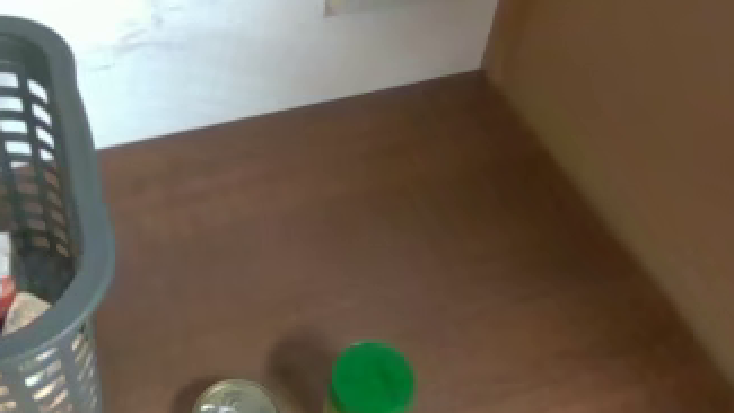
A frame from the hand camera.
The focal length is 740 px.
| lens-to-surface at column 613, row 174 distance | 814 mm. |
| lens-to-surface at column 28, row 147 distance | 609 mm. |
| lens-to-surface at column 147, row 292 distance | 700 mm. |
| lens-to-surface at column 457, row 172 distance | 861 mm. |
